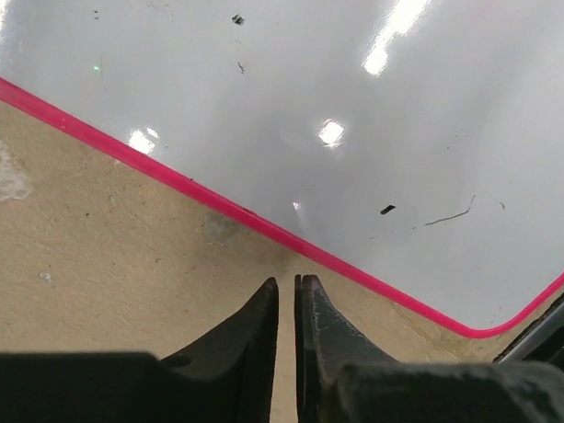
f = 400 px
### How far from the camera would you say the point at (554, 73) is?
Approximately 13 cm.

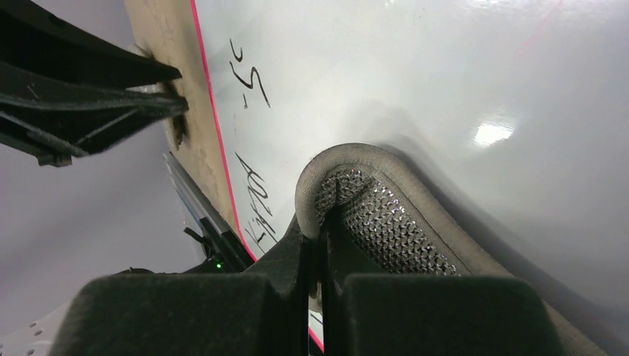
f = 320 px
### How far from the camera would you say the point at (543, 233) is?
Approximately 7 cm.

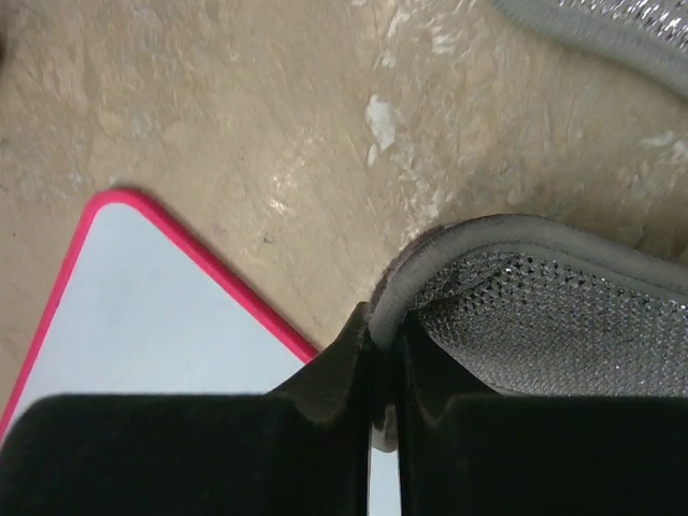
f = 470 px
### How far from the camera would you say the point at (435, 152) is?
Approximately 14 cm.

